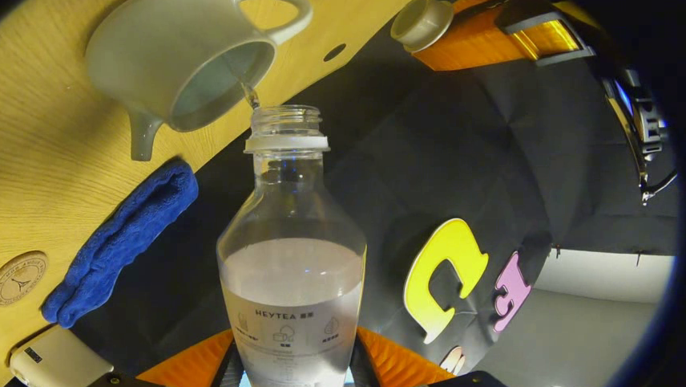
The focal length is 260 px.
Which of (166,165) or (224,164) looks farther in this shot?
(224,164)

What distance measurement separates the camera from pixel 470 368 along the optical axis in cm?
77.1

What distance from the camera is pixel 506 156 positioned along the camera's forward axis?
667mm

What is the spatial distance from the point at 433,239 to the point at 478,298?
388mm

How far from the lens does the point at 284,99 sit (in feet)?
1.609

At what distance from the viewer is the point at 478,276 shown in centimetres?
67.0

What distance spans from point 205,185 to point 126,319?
346 mm

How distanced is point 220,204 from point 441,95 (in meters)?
0.594

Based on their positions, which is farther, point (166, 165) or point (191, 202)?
point (191, 202)

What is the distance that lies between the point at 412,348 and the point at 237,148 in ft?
2.317

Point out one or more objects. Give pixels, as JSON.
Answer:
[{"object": "wooden table", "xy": [20, 123]}, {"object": "clear water bottle", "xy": [291, 275]}, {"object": "round wooden coaster", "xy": [18, 278]}, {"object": "open white teapot", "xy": [180, 59]}, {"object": "small white box", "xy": [56, 364]}, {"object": "white teapot lid", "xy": [421, 22]}]

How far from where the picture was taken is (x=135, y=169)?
22.9cm

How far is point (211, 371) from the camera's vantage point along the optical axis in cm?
7.2

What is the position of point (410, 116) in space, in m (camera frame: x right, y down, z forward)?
(0.170, -0.211, 0.585)

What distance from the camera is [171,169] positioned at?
0.284m

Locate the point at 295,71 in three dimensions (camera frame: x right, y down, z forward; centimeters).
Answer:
(-6.9, -23.3, 37.6)

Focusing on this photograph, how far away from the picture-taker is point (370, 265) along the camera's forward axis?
0.500 metres
